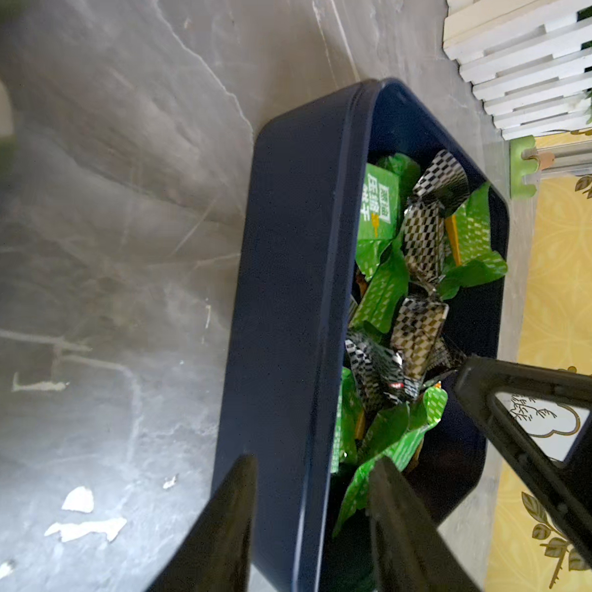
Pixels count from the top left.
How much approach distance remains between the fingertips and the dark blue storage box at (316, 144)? 0.068m
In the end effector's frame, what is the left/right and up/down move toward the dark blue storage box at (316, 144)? right 0.003m / up 0.077m
